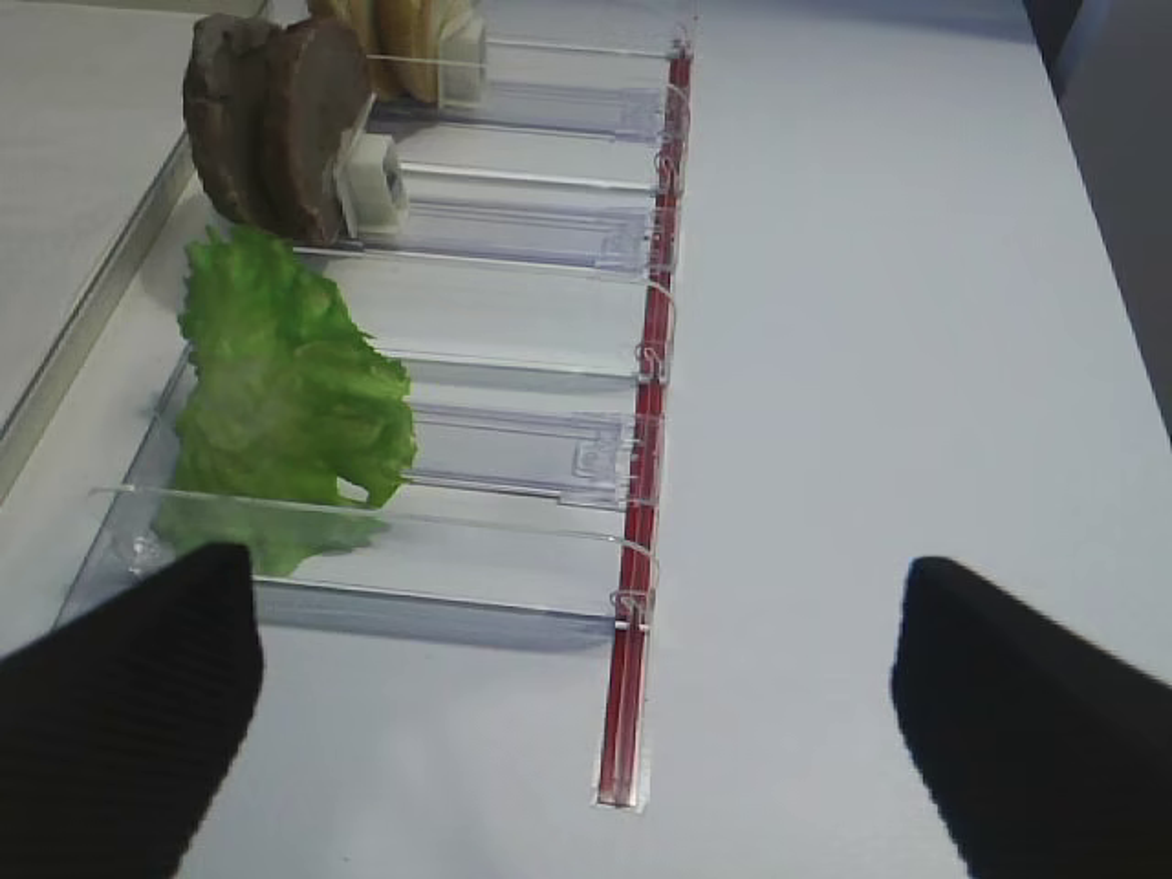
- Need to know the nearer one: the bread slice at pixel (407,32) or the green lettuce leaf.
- the green lettuce leaf
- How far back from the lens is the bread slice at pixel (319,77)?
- approximately 337 millimetres
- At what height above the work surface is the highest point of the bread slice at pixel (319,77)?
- approximately 97 millimetres
